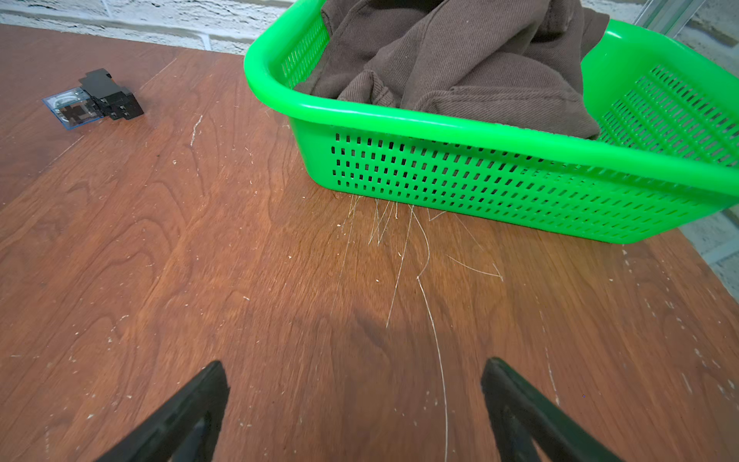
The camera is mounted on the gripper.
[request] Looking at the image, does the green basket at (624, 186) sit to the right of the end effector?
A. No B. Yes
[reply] B. Yes
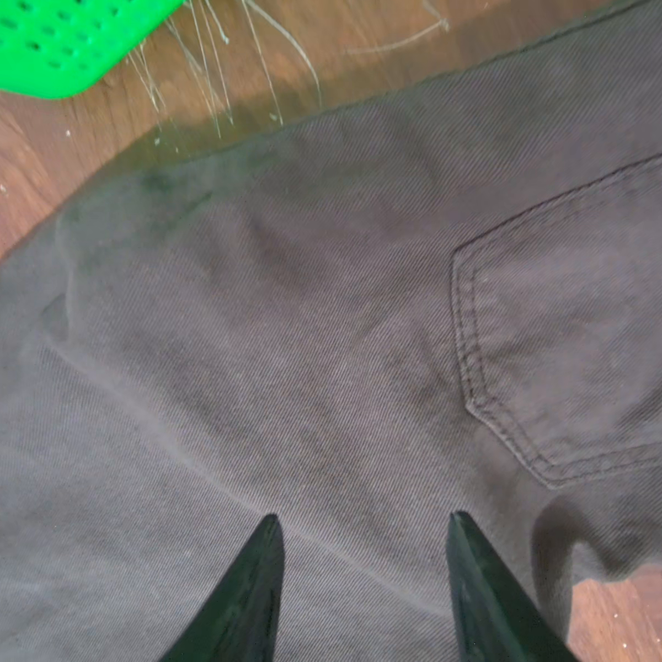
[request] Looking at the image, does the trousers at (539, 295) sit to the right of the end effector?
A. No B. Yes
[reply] B. Yes
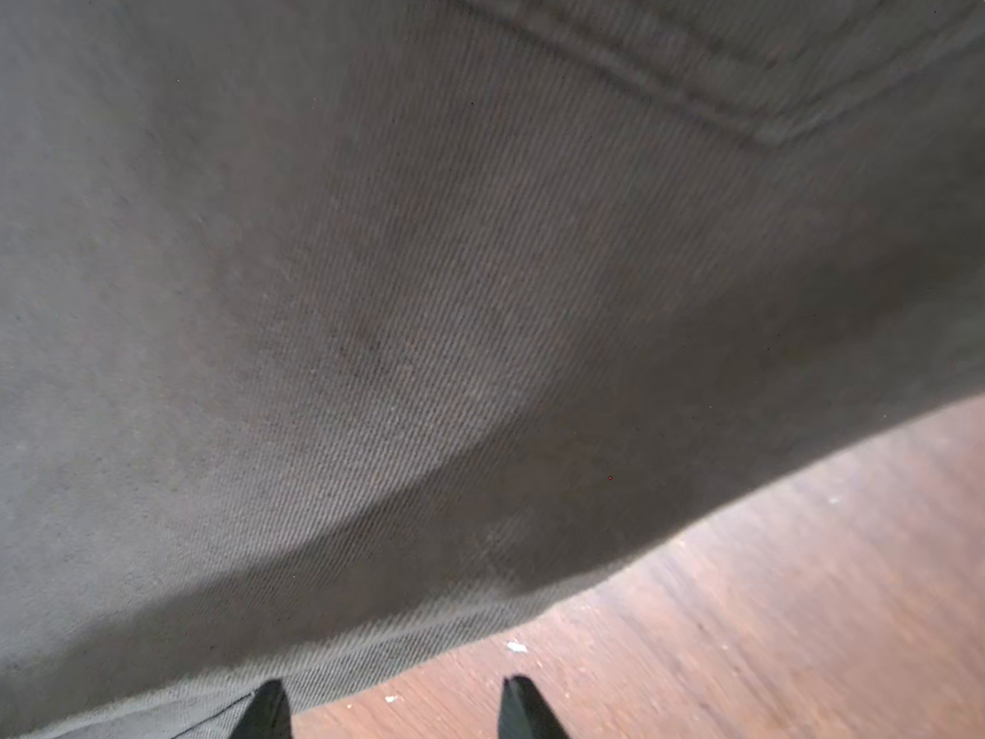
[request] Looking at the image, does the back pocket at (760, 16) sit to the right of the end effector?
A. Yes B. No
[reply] A. Yes
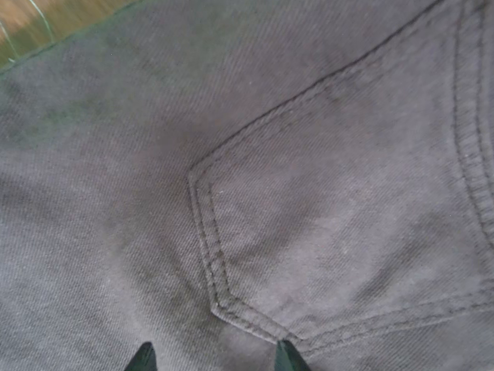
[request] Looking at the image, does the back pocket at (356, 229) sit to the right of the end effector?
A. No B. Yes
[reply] B. Yes
